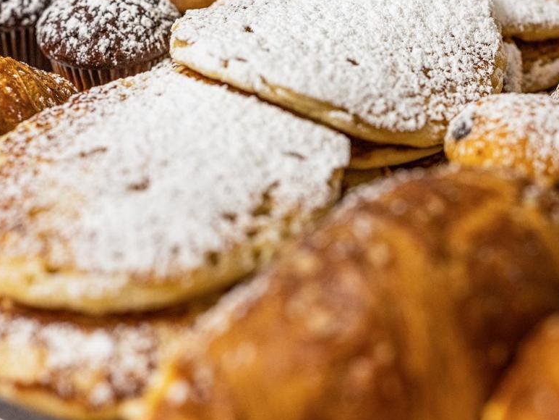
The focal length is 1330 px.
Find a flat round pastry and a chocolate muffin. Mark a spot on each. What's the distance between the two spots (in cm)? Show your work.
Flat round pastry: pixel (146, 194), depth ≈ 36.1 cm
Chocolate muffin: pixel (106, 30), depth ≈ 47.6 cm
Offset across the image ≈ 6.2 cm
Depth offset = 47.6 − 36.1 = 11.5 cm
Total distance = √(offset across the image² + depth offset²) = √(6.2² + 11.5²) = 13.1 cm
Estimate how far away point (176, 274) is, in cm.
34.1
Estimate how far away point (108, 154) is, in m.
0.38
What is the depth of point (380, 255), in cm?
30.9
